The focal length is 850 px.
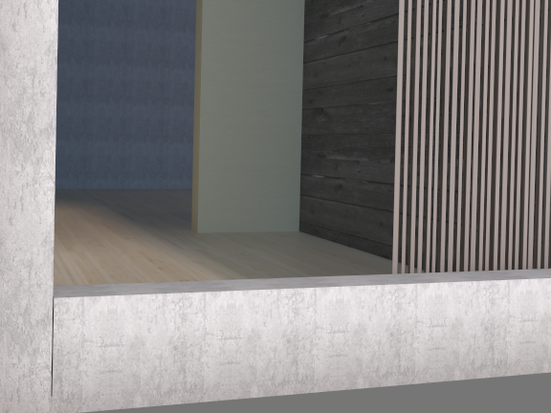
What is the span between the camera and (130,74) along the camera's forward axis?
11.2 metres

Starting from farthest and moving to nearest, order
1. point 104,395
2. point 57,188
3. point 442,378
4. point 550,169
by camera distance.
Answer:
point 57,188 > point 550,169 > point 442,378 > point 104,395

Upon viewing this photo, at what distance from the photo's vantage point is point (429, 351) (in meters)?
2.65

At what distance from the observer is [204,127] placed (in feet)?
20.3

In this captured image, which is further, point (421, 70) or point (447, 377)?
point (421, 70)

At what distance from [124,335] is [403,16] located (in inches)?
52.9

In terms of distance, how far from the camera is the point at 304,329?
98.8 inches

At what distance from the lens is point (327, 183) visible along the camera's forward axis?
19.5 feet

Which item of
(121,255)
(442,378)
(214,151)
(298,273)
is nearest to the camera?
(442,378)

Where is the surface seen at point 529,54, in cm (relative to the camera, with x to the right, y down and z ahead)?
(89, -53, 293)

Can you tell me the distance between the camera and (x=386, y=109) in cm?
504

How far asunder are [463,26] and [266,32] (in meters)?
3.58

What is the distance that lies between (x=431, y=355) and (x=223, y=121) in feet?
12.6

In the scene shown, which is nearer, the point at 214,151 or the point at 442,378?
the point at 442,378

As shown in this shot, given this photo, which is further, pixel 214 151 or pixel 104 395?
pixel 214 151

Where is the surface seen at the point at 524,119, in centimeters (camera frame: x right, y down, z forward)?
(88, -31, 297)

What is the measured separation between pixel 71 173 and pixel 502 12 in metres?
8.87

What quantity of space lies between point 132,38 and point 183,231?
556cm

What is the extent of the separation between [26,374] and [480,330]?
1375 millimetres

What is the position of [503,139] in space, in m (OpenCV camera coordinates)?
(0.79, -0.23, 2.92)

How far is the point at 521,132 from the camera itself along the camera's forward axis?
2937 mm

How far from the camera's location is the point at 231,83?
20.4ft

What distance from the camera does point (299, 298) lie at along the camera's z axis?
8.19 feet
